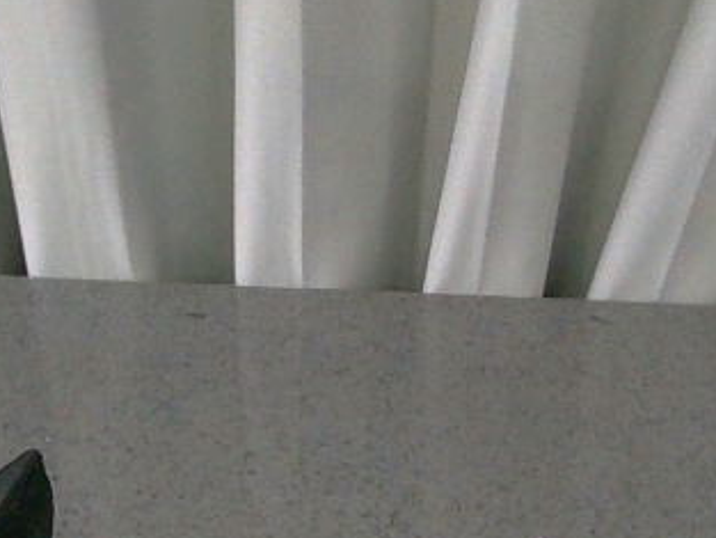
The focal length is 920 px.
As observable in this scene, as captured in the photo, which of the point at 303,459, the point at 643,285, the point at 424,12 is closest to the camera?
the point at 303,459

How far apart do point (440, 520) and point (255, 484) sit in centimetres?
9.9

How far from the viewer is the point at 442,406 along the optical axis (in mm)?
546

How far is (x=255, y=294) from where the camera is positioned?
2.110 ft

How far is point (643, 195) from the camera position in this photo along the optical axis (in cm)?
60.3

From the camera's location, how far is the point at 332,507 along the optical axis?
0.47 meters

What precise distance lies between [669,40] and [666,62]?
1.4cm

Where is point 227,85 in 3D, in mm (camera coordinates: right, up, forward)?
(-87, 121, 607)

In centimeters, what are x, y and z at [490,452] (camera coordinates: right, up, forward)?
(7.4, -10.3, 51.1)

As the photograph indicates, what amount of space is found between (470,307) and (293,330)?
0.13m

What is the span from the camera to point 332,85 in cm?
57.0

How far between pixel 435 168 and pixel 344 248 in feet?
0.28

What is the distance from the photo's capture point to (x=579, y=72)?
563 mm

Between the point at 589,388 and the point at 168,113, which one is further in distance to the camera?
the point at 168,113

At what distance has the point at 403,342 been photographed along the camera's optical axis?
1.972 feet

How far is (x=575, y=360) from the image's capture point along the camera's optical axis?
1.941ft

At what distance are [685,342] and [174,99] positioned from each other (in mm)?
379

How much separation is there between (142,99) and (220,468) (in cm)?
25.3

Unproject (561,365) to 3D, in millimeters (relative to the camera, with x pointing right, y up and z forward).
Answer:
(130, -62, 586)

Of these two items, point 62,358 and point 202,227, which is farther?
point 202,227

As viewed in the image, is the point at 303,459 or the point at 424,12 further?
the point at 424,12

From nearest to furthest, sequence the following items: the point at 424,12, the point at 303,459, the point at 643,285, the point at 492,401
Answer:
the point at 303,459
the point at 492,401
the point at 424,12
the point at 643,285

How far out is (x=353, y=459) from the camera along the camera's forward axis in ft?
1.65
